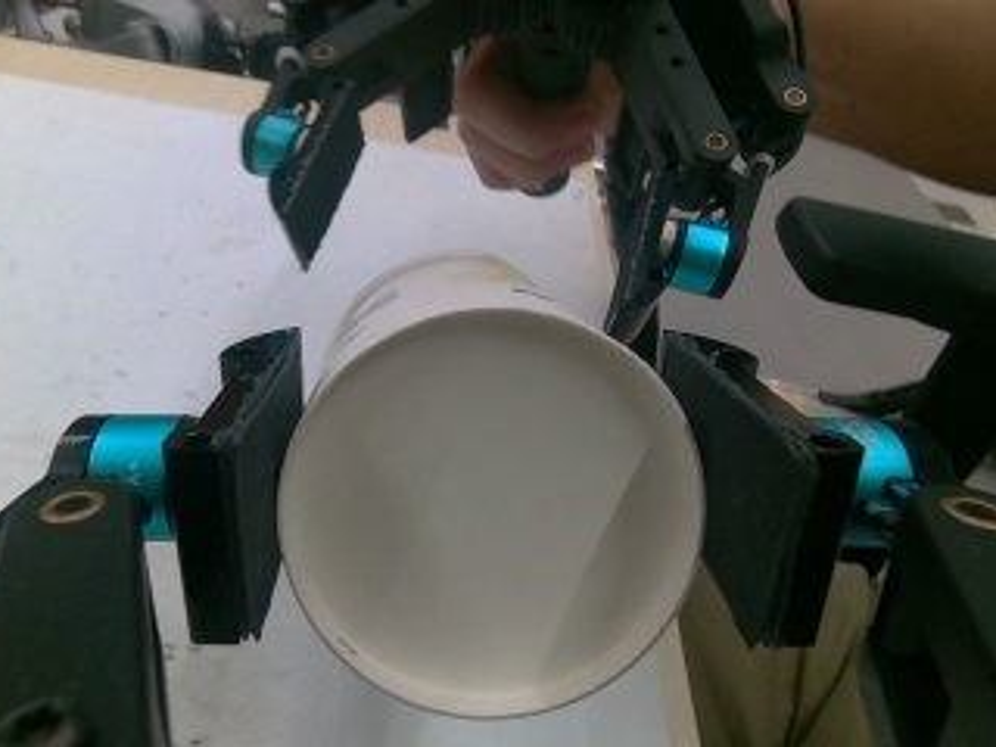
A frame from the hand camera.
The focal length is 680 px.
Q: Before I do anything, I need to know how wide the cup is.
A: 5.5 centimeters
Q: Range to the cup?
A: 8.8 centimeters
